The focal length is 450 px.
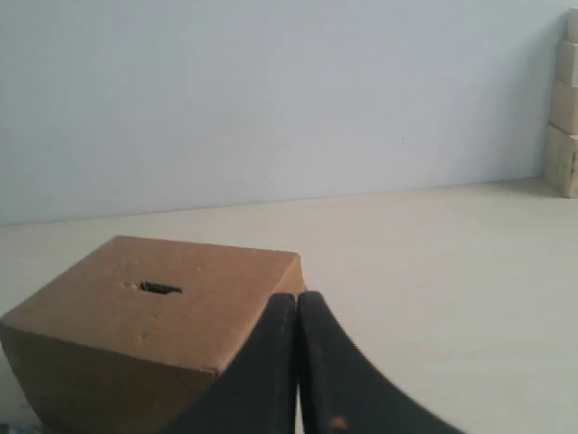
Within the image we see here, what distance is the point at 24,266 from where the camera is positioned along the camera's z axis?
2.139ft

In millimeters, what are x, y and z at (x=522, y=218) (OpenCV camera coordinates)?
(293, 2, 577)

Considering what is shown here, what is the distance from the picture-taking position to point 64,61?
0.660m

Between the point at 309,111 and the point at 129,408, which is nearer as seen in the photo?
the point at 129,408

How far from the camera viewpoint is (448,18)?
0.582 metres

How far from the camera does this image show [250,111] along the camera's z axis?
66.6 centimetres

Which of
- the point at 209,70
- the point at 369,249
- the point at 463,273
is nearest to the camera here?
the point at 463,273

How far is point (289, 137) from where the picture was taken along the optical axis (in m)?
0.679

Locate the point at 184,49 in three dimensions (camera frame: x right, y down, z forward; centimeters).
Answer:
(-14.6, -23.5, 63.4)

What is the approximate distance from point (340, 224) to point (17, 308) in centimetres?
39.9

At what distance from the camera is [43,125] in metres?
0.712

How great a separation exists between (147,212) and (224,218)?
0.151 m

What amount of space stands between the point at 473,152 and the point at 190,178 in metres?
0.433

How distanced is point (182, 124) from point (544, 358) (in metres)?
0.544

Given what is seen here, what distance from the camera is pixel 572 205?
0.588m

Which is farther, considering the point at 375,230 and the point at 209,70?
the point at 209,70

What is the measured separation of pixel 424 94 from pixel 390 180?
13.6cm

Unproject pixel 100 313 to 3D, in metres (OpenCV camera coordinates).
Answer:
(-0.135, 0.068, 0.331)

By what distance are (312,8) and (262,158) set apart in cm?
22.5

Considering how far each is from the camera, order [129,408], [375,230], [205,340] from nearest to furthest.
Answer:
[205,340]
[129,408]
[375,230]

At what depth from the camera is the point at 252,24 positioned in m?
0.609

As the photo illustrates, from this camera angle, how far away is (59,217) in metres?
0.790

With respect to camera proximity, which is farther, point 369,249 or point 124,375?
point 369,249
